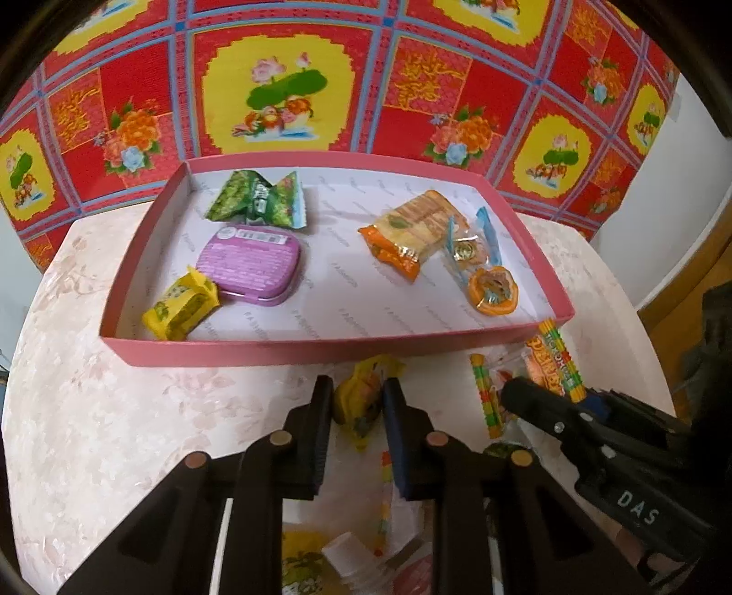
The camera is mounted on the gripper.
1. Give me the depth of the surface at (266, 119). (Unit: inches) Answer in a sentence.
The estimated depth of the surface at (266, 119) from the camera is 6.8 inches.
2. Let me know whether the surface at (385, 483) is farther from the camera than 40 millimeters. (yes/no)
Yes
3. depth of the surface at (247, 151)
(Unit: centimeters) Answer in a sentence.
The z-distance from the camera to the surface at (247, 151) is 19.2 centimeters.
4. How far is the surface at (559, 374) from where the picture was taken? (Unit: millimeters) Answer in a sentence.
The distance between the lens and the surface at (559, 374) is 112 millimeters.
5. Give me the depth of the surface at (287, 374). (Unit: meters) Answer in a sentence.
Measured from the camera, the surface at (287, 374) is 0.132 meters away.
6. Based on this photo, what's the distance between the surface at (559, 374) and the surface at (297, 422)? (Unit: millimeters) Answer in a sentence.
The distance of the surface at (559, 374) from the surface at (297, 422) is about 126 millimeters.
